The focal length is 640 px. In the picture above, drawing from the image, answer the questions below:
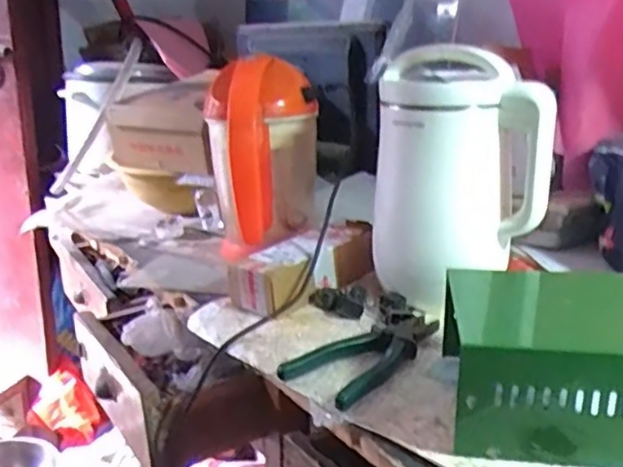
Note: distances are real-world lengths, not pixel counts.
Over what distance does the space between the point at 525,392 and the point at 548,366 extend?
2.9 cm

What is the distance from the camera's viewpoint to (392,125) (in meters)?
0.736

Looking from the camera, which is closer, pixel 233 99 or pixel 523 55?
pixel 233 99

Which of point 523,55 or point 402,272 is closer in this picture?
point 402,272

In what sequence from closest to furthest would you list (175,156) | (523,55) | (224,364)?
(224,364) → (523,55) → (175,156)

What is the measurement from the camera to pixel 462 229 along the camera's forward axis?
2.487ft

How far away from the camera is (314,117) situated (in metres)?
0.930

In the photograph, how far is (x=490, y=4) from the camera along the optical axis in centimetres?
117.9

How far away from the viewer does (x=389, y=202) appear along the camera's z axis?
769 mm

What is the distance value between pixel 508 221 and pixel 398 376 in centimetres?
23.1

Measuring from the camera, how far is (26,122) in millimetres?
1615

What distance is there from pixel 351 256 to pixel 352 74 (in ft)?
1.540

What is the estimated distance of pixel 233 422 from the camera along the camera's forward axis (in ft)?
2.533

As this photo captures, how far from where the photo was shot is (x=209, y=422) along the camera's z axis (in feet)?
2.507

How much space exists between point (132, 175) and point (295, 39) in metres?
0.419

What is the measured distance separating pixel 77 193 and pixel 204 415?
76.0 cm

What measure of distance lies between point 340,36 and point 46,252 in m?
0.893

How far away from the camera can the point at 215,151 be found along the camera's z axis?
93.5cm

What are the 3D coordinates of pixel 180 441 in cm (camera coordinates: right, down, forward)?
(-15.4, 24.5, 75.3)

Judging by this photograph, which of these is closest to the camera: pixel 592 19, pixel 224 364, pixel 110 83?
pixel 224 364

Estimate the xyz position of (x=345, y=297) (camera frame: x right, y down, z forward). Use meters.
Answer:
(0.041, 0.076, 0.758)

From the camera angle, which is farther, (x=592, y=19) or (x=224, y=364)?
(x=592, y=19)

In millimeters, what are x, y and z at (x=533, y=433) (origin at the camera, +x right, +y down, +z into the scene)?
(185, 166, 531)
